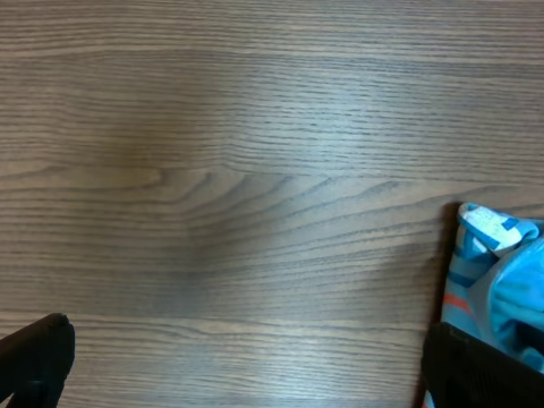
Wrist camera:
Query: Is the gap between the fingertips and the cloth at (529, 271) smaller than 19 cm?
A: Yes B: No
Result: B
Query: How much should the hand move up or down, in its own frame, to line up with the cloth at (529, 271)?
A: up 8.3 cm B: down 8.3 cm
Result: B
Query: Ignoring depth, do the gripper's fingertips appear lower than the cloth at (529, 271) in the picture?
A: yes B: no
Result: A
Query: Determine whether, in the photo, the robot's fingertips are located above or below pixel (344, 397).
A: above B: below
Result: A
